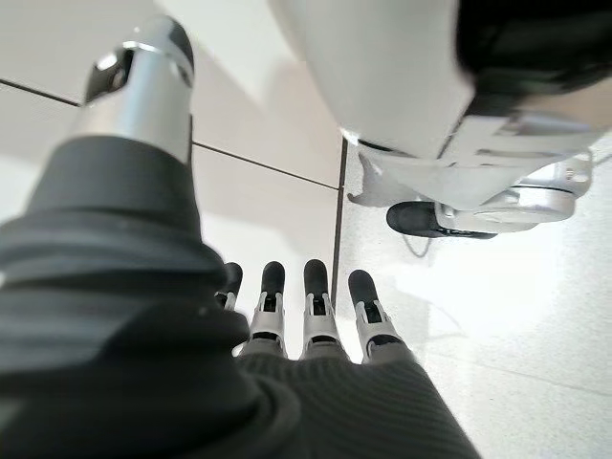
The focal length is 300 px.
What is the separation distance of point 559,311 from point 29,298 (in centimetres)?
66.3

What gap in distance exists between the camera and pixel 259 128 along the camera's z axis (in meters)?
0.37

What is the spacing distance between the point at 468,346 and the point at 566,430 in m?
0.17

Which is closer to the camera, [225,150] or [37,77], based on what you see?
[37,77]

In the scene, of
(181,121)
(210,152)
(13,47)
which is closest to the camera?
(181,121)

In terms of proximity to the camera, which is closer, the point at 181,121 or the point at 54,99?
the point at 181,121

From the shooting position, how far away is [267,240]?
0.41m

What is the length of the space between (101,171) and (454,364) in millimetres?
653

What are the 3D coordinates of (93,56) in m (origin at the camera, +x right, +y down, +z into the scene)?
(-0.128, -0.102, 0.201)

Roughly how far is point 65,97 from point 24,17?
42mm

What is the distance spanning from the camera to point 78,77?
194 millimetres

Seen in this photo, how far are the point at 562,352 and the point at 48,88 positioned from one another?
2.329ft

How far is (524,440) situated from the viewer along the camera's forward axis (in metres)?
0.50

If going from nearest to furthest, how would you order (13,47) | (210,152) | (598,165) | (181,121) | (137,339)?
(137,339)
(181,121)
(13,47)
(210,152)
(598,165)

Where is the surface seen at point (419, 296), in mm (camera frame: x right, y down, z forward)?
(248, 161, 580)

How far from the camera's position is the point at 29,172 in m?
0.17

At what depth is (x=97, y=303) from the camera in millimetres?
48

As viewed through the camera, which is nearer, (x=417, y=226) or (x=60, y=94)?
(x=60, y=94)

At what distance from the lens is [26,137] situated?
17.3 cm

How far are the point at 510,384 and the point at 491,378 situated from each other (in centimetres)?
2.7

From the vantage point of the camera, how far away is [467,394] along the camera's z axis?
536 mm

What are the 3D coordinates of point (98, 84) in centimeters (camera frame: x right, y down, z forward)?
(-4.4, -3.0, 7.1)

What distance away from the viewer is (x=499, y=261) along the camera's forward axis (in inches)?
20.90
